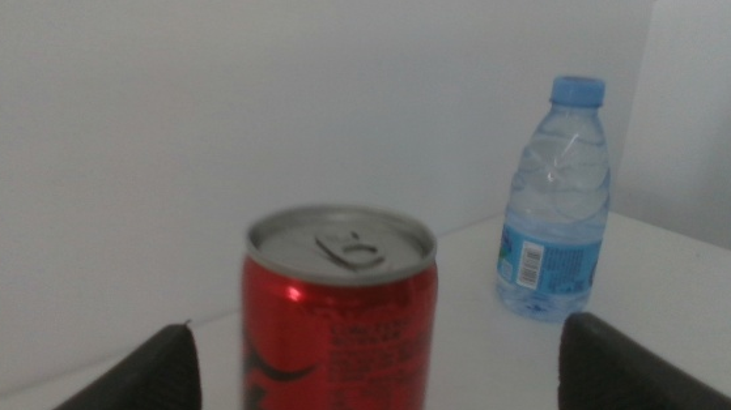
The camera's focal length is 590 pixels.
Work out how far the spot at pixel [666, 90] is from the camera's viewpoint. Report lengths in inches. 28 inches
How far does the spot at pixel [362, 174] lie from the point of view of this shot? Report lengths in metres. 0.45 metres
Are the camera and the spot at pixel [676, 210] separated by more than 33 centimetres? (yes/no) Yes
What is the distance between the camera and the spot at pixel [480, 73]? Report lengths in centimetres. 49 centimetres
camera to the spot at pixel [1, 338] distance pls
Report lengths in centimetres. 31 centimetres
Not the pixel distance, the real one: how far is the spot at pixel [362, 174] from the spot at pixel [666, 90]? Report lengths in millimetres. 452 millimetres
